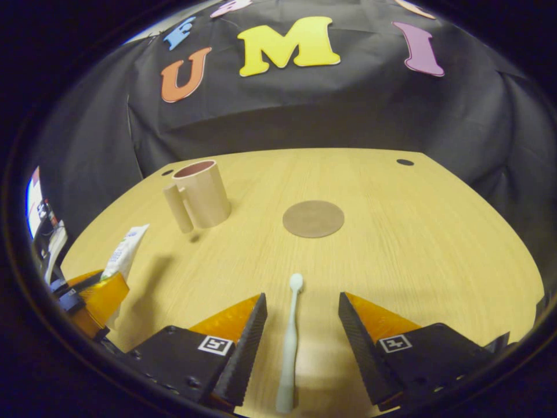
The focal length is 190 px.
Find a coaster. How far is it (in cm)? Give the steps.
Pixel: (313, 219)
Endpoints: (282, 219), (344, 219)
Size in the image = 344 - 282 = 62 px
Physical size: about 9.3 cm
Distance from the camera = focal length * physical size / size in the image = 190 * 9.3 / 62 = 28.5 cm
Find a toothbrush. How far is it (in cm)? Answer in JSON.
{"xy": [292, 330], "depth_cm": 13.4}
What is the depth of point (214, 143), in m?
0.676
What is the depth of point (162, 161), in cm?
75.5
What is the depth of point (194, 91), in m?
0.519
